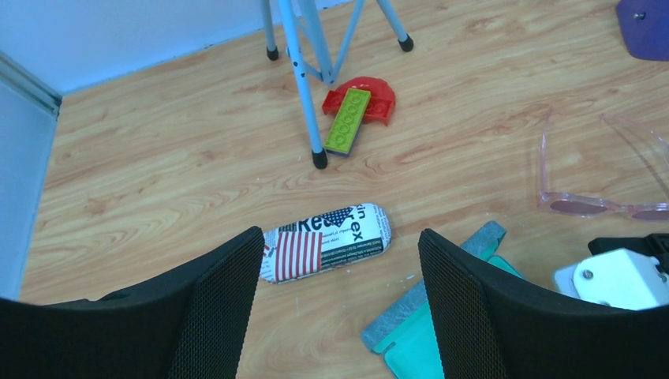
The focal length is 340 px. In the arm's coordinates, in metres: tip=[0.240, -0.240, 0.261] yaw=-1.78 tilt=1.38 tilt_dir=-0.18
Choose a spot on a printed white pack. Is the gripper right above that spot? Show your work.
Printed white pack: at (340, 237)
Going straight down, the gripper lands at: (381, 322)
Error right in the picture: about -0.038 m
Error up in the picture: about 0.083 m
Picture right, in the arm's axes = (cos(yaw), sin(yaw)) = (cos(-1.78), sin(-1.78)) = (-0.208, -0.978)
Picture up, in the arm's axes = (-sin(yaw), cos(yaw)) = (0.978, -0.208)
Move = error right * picture right + error up * picture up = -0.038 * (-0.208, -0.978) + 0.083 * (0.978, -0.208) = (0.089, 0.020) m
Target = tip + move = (0.240, -0.240) + (0.089, 0.020) = (0.329, -0.220) m
Distance to move = sqrt(0.089^2 + 0.020^2) = 0.091 m
Lined up (within 0.02 m)? 0.091 >= 0.02, so no
